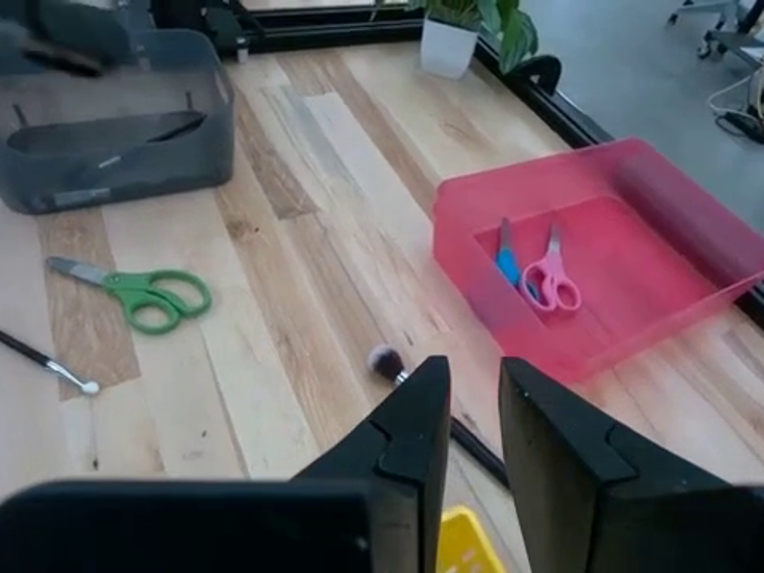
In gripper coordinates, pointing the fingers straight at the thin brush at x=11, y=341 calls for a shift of 28 cm left and 10 cm down.
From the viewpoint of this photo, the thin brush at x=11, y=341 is 34 cm away.
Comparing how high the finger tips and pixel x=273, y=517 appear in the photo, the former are higher.
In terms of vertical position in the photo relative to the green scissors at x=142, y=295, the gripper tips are further down.
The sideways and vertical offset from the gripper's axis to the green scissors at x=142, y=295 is 22 cm left and 8 cm down.
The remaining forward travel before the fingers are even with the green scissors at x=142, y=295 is 26 cm.
